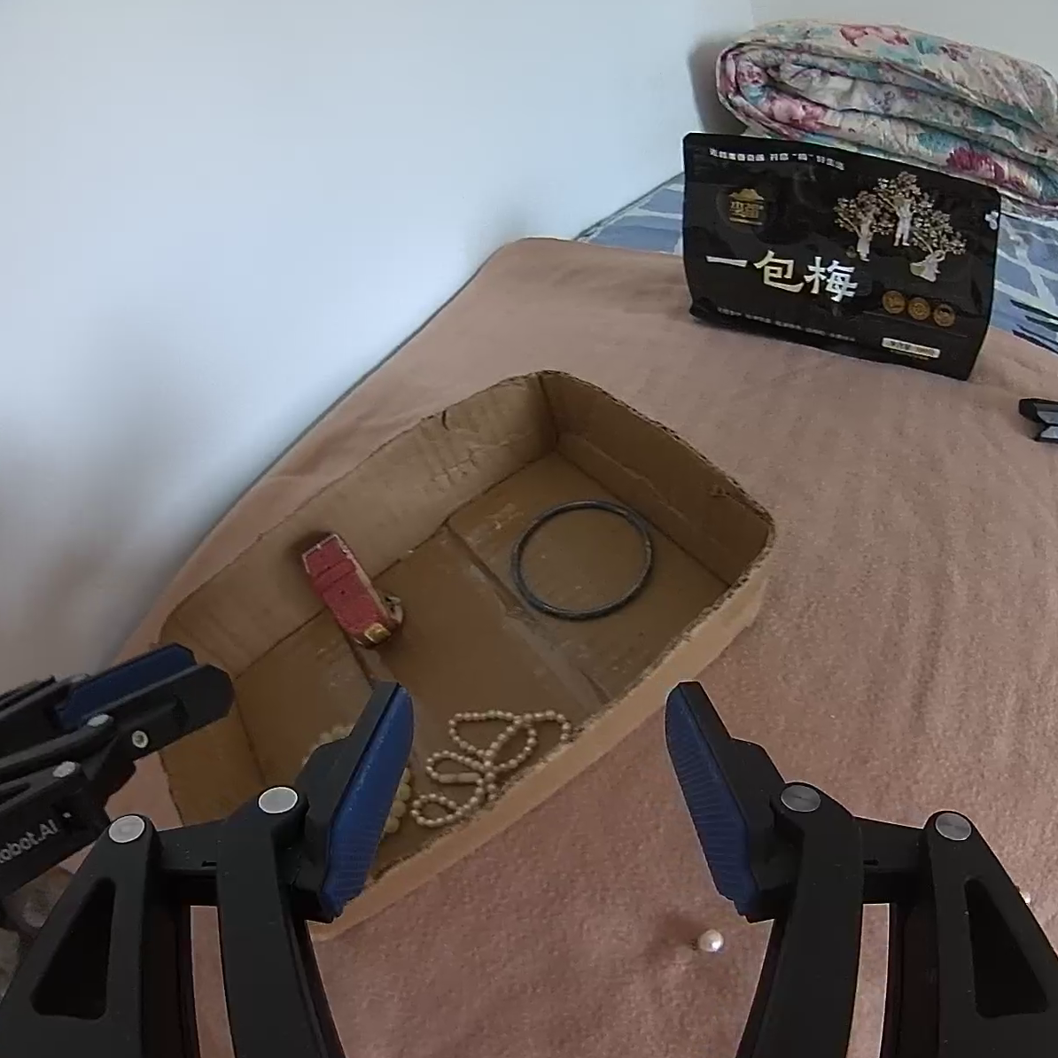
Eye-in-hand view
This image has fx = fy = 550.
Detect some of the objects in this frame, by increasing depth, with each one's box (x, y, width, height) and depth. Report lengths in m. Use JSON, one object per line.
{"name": "beige bead necklace", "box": [407, 710, 168, 119], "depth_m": 0.215}
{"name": "black snack bag", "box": [683, 134, 317, 245], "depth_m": 0.287}
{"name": "cardboard box", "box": [161, 372, 613, 562], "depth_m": 0.300}

